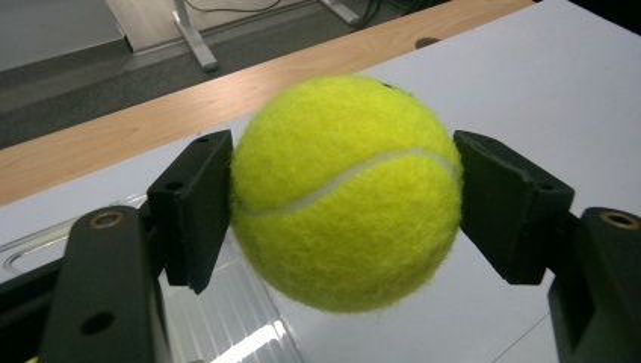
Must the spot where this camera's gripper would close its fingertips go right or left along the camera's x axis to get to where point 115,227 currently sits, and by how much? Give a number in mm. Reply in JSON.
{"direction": "left", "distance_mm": 47}

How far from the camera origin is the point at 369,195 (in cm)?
6.1

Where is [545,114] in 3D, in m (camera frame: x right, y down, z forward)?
(0.251, -0.076, 0.364)

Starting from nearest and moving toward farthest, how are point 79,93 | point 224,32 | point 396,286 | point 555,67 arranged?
point 396,286 < point 555,67 < point 79,93 < point 224,32

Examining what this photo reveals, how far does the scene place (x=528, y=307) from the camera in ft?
0.79

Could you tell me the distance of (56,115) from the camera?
1.27m

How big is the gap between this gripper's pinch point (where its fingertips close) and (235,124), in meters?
0.26

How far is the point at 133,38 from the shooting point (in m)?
1.60

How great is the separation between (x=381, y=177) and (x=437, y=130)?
0.02m

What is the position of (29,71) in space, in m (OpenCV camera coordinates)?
(-1.266, -0.478, 1.417)

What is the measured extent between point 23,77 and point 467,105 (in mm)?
1802

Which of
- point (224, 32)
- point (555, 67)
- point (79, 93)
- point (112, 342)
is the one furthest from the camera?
point (224, 32)

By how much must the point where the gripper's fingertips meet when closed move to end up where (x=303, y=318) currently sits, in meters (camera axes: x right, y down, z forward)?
(-0.017, 0.100, 0.121)

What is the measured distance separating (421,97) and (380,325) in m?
0.26

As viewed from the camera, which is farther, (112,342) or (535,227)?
(535,227)

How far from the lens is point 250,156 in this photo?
0.231 ft

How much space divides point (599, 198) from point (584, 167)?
3.7 cm

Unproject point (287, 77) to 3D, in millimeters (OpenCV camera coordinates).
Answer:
(-42, -134, 423)

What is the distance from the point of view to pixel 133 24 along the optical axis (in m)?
1.67

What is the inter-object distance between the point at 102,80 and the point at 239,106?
4.484ft

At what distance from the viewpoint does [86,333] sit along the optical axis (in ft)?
0.15

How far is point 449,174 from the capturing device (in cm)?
7.0

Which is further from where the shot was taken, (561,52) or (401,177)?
(561,52)

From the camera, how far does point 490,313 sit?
0.773 ft

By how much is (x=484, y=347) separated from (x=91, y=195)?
0.34m

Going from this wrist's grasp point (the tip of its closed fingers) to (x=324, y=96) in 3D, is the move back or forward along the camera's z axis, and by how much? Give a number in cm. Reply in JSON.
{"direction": "back", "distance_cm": 3.9}

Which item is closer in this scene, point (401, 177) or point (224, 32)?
point (401, 177)
